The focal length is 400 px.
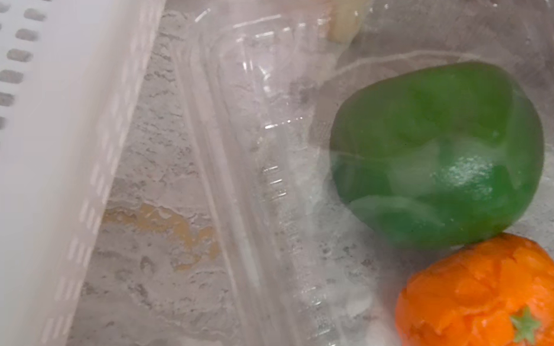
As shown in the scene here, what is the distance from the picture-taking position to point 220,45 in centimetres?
19.8

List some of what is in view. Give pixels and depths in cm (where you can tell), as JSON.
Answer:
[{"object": "clear container", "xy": [268, 173]}, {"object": "orange", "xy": [491, 333], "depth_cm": 10.8}, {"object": "green fruit", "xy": [437, 154], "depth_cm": 11.3}]

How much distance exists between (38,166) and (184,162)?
0.11 meters

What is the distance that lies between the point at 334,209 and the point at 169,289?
74mm

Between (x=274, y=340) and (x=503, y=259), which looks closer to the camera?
(x=503, y=259)

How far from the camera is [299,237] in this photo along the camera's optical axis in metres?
0.17

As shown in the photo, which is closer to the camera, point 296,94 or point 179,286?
point 179,286

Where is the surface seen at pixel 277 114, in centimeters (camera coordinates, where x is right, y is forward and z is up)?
(0.2, 18.7, 2.4)

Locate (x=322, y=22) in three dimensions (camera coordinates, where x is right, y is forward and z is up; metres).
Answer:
(0.024, 0.202, 0.070)

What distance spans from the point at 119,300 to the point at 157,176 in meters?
0.05

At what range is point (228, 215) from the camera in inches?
6.82

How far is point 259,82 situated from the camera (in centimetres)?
19.2

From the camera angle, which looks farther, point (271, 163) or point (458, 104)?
point (271, 163)

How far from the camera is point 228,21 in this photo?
0.661ft

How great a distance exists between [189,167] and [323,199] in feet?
0.19

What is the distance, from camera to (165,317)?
161 mm

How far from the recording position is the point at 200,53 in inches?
7.72

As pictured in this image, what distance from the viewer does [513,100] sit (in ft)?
0.39
